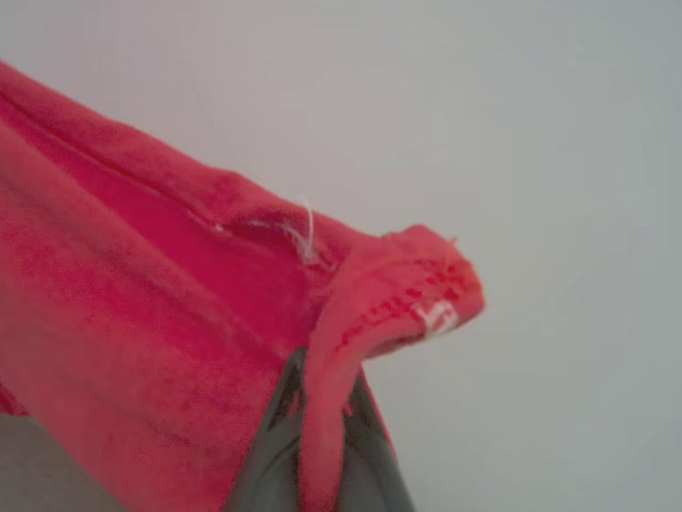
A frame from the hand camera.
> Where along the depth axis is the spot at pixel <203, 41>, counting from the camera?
Roughly 29.3 centimeters
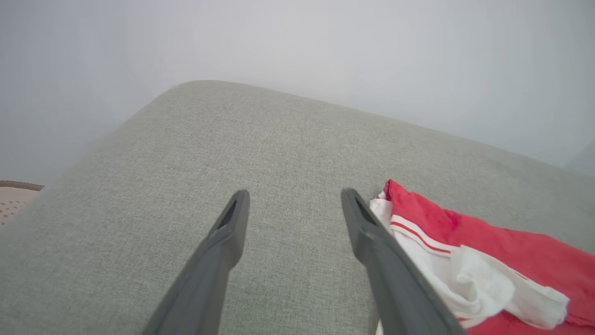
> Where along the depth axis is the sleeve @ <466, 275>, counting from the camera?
Roughly 15.8 centimeters
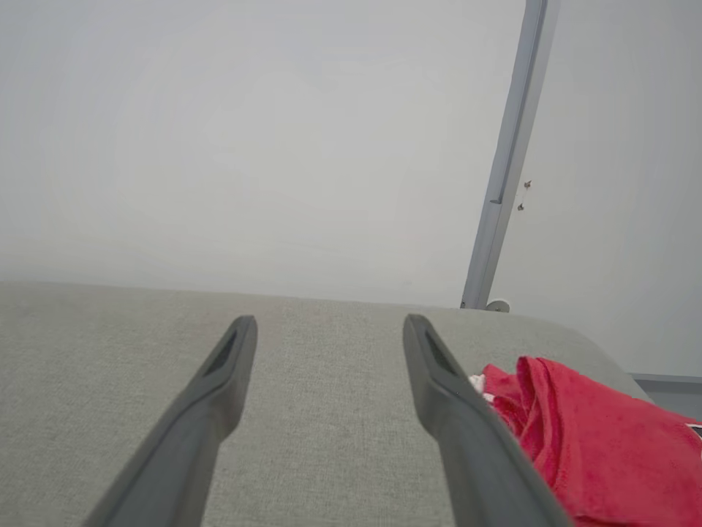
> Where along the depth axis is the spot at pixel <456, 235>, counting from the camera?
Roughly 60.7 centimeters
